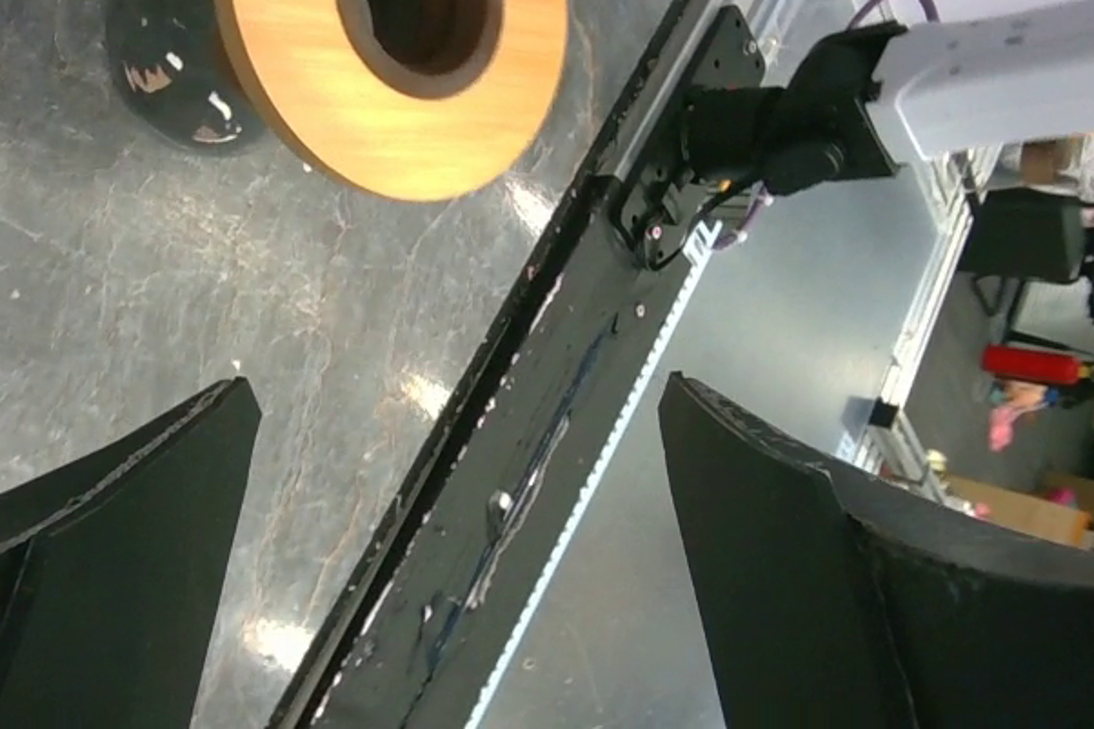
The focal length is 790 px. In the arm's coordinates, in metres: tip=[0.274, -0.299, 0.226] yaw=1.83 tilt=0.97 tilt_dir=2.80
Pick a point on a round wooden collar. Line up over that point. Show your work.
Round wooden collar: at (406, 102)
Spot straight below the gripper: (109, 287)
Gap right in the picture ≈ 0.046 m
Gap up in the picture ≈ 0.064 m
Picture right, in the arm's axes = (cos(yaw), sin(yaw)) = (cos(1.83), sin(1.83)) = (-0.256, 0.967)
Picture up, in the arm's axes = (-sin(yaw), cos(yaw)) = (-0.967, -0.256)
Move = gap right × picture right + gap up × picture up = 0.046 × (-0.256, 0.967) + 0.064 × (-0.967, -0.256) = (-0.074, 0.028) m
New position = tip + move = (0.274, -0.299) + (-0.074, 0.028) = (0.200, -0.271) m
Length of the move = √((-0.074)² + 0.028²) = 0.079 m
Lined up before the move (within 0.02 m)? 0.079 ≥ 0.02, so no
